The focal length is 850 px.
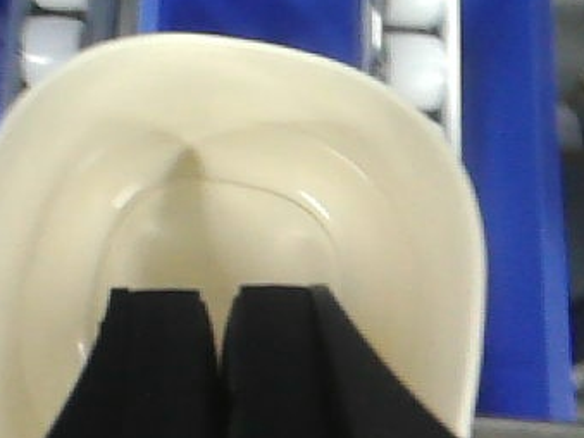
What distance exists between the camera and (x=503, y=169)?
713 mm

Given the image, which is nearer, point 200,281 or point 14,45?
point 200,281

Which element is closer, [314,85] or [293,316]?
[293,316]

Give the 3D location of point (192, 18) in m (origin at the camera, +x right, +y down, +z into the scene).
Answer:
(-0.090, -0.183, 0.767)

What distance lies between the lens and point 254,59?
226 mm

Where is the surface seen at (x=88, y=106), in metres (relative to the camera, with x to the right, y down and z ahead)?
(-0.056, -0.031, 0.232)

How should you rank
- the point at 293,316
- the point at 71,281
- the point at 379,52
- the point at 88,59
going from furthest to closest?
1. the point at 379,52
2. the point at 71,281
3. the point at 88,59
4. the point at 293,316

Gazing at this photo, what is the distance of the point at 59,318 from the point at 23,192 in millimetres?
43

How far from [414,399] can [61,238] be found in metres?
0.185

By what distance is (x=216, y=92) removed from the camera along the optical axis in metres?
0.242

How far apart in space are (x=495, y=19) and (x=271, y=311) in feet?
2.230

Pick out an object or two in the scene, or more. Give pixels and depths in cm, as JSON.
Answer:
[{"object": "white bin", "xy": [204, 188], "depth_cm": 27.6}]

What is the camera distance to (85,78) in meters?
0.221

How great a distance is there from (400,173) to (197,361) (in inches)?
5.89

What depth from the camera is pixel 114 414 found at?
0.290ft

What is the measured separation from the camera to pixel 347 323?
108mm

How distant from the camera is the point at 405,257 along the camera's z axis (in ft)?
0.823

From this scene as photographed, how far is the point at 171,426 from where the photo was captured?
0.088m
